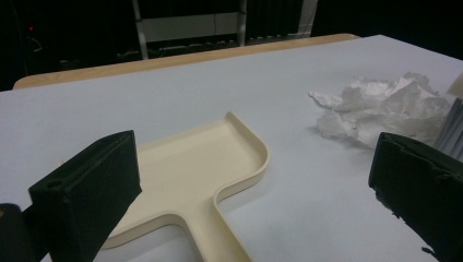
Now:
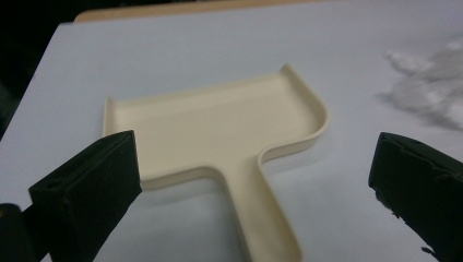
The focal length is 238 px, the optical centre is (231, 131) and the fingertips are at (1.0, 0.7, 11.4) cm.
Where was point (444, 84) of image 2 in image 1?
[352, 115]
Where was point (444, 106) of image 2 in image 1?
[356, 132]
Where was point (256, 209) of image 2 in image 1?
[218, 248]
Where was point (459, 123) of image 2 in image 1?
[368, 144]
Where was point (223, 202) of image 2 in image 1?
[187, 246]
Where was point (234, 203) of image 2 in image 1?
[197, 245]
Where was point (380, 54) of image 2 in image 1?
[305, 93]
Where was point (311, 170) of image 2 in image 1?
[261, 203]
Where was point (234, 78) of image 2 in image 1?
[184, 128]
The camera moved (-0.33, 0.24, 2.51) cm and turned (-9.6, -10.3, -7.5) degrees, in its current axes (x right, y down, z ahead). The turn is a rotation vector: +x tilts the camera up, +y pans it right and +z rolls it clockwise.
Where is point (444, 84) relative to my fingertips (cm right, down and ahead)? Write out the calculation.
Match in image 1: (352, 115)
Lens distortion: small, but there's too little parallax to triangulate reliably
Depth: about 20.6 cm
Right of the camera: about 18.7 cm
Down from the camera: about -4.1 cm
Offset = (right, down, depth) - fingertips = (18.7, -4.1, 20.6) - (1.0, 0.7, 11.4) = (17.7, -4.8, 9.2) cm
If I closed now, would that point be between the fingertips? no
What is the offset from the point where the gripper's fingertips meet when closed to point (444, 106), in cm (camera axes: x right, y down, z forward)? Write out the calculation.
Match in image 1: (356, 132)
Lens distortion: small, but there's too little parallax to triangulate reliably
Depth: about 19.5 cm
Right of the camera: about 17.7 cm
Down from the camera: about -2.1 cm
Offset = (right, down, depth) - fingertips = (17.7, -2.1, 19.5) - (1.0, 0.7, 11.4) = (16.7, -2.8, 8.1) cm
If I closed now, would that point be between the fingertips? no
